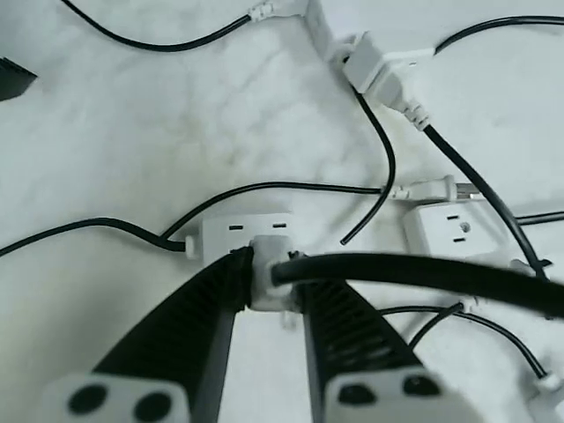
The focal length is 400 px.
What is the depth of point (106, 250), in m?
0.208
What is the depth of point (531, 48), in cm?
27.5
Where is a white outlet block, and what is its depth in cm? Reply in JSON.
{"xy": [224, 233], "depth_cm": 21.5}
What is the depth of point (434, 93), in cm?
25.9
